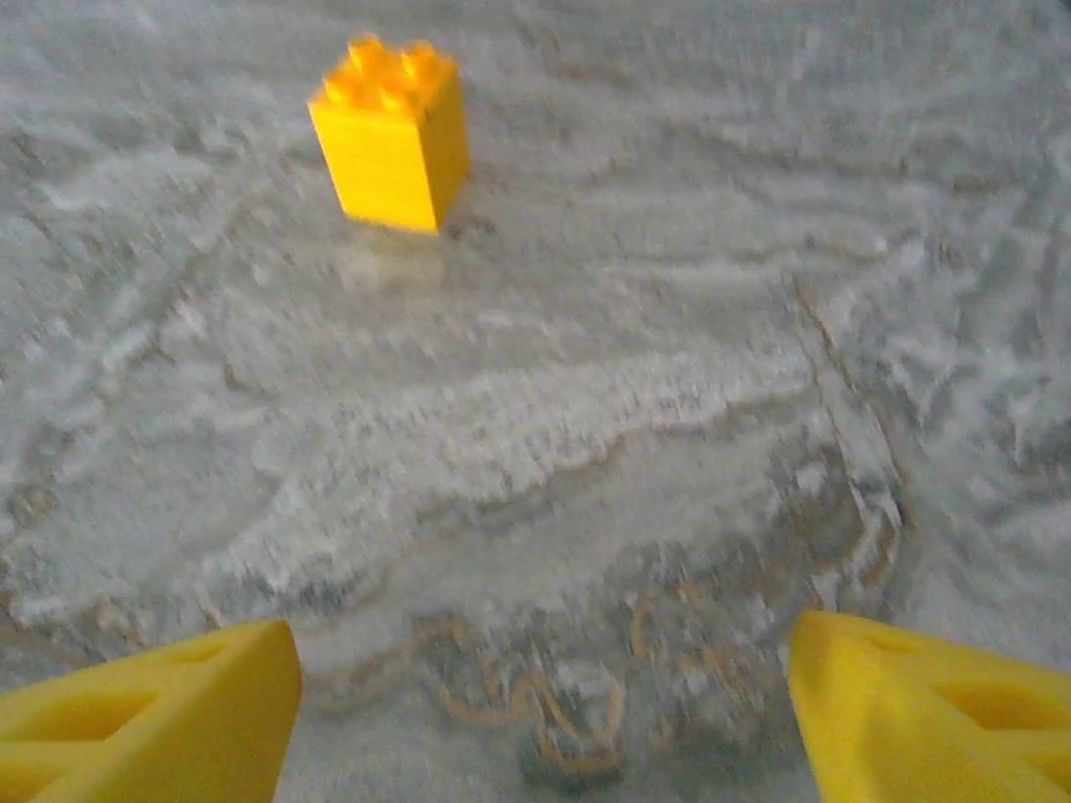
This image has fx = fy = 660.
Can you tell how far the orange block located at [389, 134] is from the camera? Answer: Approximately 6.9 inches.
To grasp the orange block located at [389, 134], what opening width is needed? Answer: Roughly 1.7 inches.
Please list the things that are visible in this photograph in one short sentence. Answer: A toy building block and two gripper fingers are visible over a grey, marbled stone-like surface.
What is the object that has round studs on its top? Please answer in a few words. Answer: A toy building block.
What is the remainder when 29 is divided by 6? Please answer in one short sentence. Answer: The remainder is 5.
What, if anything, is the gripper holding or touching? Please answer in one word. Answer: Nothing
